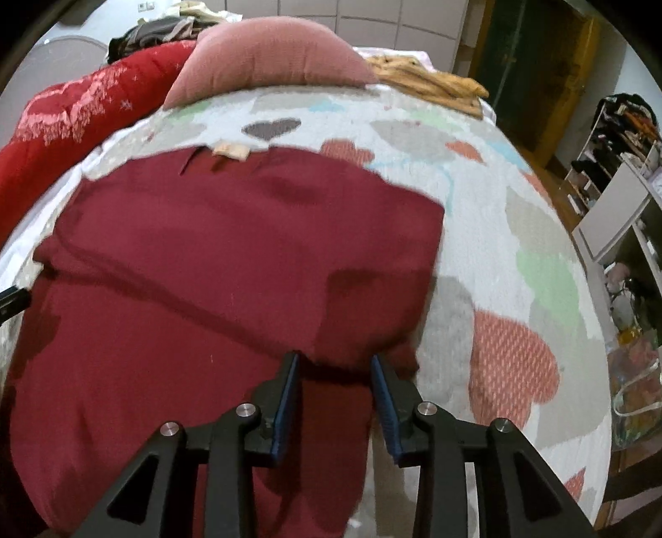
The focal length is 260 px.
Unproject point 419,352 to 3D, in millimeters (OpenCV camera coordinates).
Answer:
(53, 49, 142)

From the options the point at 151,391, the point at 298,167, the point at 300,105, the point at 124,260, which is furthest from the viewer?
the point at 300,105

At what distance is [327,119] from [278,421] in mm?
357

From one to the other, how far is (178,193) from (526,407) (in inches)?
12.34

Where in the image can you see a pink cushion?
(269,60)

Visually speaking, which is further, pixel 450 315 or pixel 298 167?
pixel 298 167

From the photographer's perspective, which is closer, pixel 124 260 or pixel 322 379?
pixel 322 379

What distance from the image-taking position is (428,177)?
9.71 inches

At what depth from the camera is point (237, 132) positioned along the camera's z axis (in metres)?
0.301

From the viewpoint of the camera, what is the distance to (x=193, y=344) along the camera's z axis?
128mm

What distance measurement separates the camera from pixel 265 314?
132 mm

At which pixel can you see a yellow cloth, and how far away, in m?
(425, 81), 0.430 m

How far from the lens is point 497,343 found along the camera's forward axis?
14.5 cm

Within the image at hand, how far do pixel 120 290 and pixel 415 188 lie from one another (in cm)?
26.7

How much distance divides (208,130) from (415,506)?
0.463 metres

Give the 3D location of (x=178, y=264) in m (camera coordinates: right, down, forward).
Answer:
(-0.097, -0.005, 0.145)

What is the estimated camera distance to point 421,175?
9.74 inches

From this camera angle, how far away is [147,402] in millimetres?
107

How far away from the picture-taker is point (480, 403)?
4.80 inches
